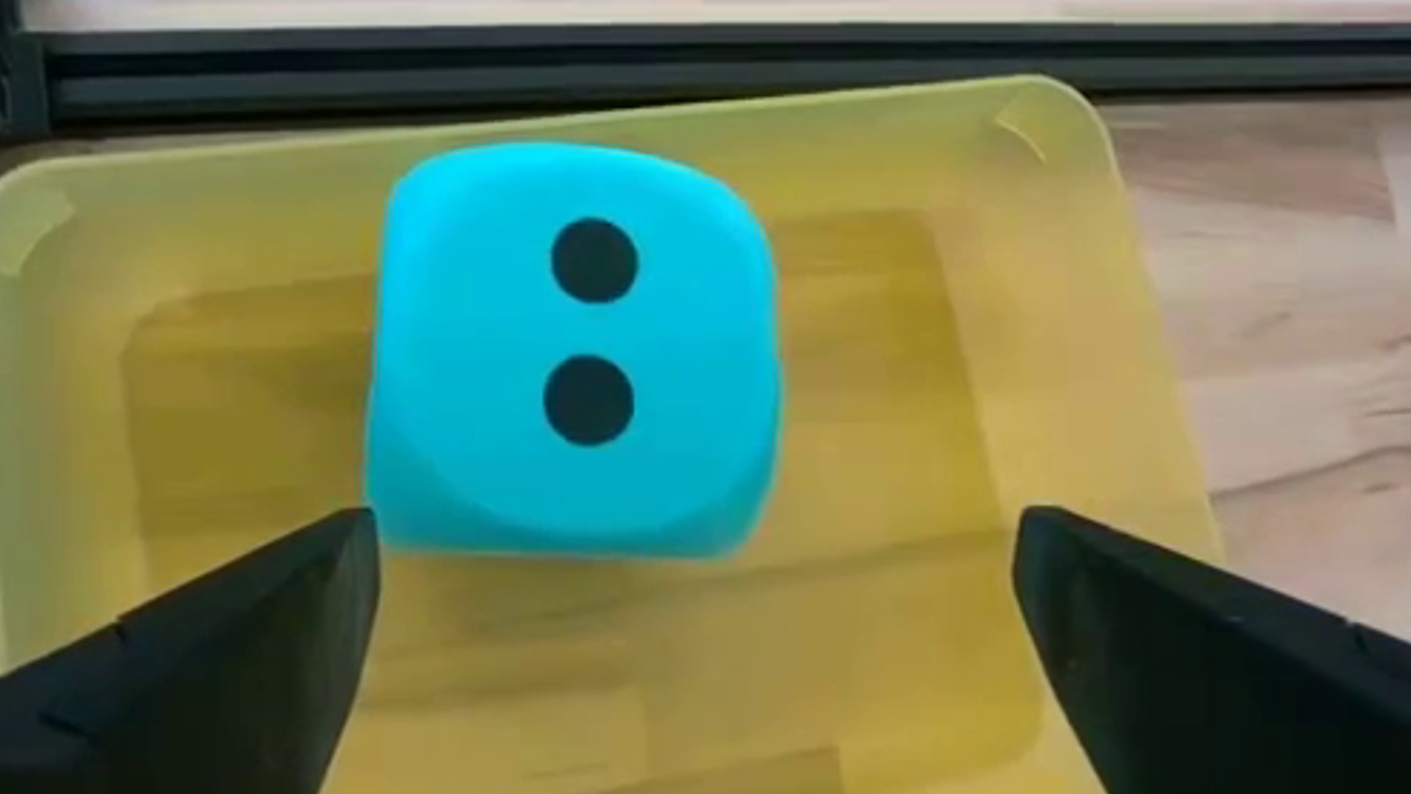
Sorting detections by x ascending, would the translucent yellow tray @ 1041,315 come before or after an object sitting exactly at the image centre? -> after
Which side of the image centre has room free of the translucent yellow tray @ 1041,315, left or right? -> left
